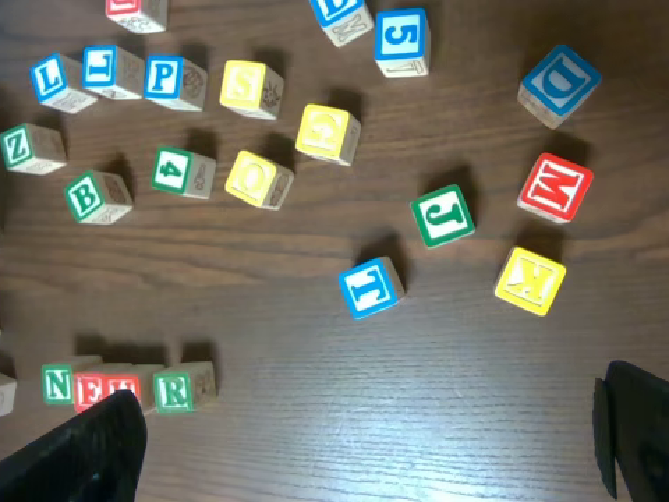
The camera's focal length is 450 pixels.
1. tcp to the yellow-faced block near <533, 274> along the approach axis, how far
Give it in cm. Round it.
approximately 15 cm
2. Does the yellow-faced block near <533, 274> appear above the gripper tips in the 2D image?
yes
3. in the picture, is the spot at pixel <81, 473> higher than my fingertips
no
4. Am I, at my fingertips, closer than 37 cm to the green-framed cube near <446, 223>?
yes
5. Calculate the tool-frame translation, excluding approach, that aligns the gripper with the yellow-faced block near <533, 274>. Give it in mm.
97 mm right, 45 mm down
